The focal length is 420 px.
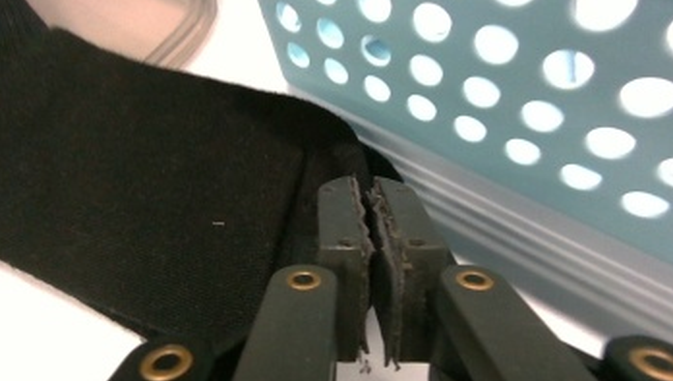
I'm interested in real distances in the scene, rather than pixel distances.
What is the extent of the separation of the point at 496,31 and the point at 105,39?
16.8cm

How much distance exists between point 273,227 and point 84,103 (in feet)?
0.307

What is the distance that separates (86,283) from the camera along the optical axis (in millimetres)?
104

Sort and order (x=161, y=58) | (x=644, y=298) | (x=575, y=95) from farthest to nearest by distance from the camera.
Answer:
(x=161, y=58) → (x=644, y=298) → (x=575, y=95)

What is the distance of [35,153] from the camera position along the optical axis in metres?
0.132

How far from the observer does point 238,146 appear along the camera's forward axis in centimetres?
12.5

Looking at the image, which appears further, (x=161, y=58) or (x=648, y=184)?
(x=161, y=58)

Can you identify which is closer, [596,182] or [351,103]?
[596,182]

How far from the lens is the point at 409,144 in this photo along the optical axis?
0.457ft

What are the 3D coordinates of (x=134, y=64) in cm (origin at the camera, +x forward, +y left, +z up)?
(15.7, 7.7, 4.8)

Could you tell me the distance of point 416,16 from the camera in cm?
9.6

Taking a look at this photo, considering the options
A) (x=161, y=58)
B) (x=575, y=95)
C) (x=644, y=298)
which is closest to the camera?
(x=575, y=95)

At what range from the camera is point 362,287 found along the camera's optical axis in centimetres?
7.9

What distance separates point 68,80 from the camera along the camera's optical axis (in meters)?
0.155

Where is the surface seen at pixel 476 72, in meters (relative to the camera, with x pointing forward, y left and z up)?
(0.099, -0.033, 0.028)

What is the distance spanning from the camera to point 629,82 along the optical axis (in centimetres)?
7.9

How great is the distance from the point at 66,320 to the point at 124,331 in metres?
0.032

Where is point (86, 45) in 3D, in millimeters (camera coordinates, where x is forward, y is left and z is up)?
(164, 100, 58)

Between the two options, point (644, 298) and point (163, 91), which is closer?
point (644, 298)

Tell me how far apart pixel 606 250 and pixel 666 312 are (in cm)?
2.0

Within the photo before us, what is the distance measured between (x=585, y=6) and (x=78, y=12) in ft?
0.687

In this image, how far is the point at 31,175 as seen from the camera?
12.6 cm

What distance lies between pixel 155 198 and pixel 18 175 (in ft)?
0.164
